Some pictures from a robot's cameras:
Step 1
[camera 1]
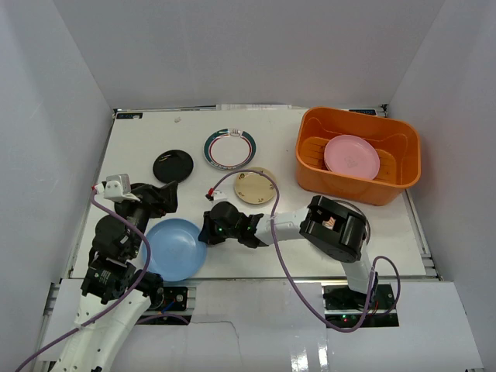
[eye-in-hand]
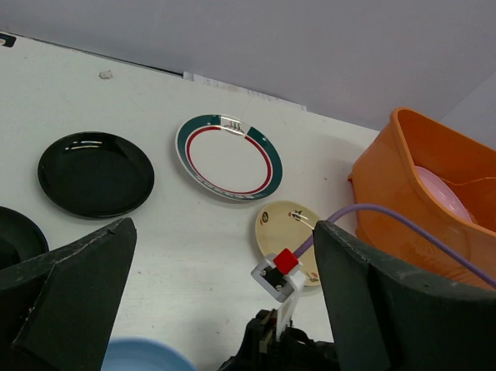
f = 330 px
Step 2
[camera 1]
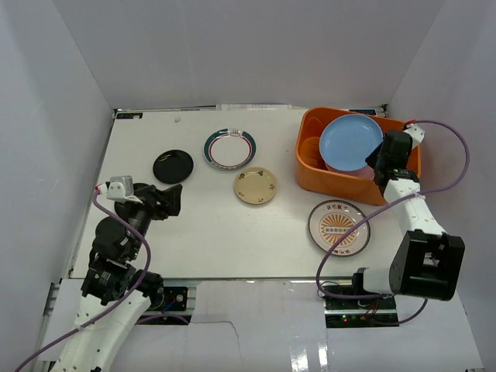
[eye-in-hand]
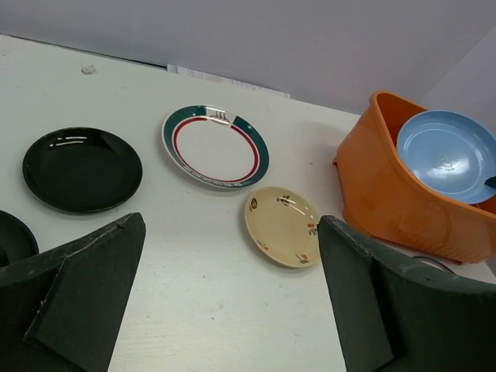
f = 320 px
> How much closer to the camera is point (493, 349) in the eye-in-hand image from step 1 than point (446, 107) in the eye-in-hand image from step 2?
84.0 centimeters.
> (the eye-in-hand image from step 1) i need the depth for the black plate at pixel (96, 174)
45.1 centimeters.
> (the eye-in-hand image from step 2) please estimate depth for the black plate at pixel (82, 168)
44.4 centimeters.
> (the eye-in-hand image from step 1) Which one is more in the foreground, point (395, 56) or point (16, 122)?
Point (16, 122).
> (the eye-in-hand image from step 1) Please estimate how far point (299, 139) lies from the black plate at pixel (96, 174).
43.6 centimeters.
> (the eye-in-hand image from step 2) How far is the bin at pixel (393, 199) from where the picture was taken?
51.4 centimeters.
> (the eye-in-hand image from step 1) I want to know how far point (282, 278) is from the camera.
30.2 centimeters.
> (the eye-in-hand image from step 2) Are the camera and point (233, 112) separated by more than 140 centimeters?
No.
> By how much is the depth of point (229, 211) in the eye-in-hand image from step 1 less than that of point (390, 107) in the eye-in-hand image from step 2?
13.9 centimeters.
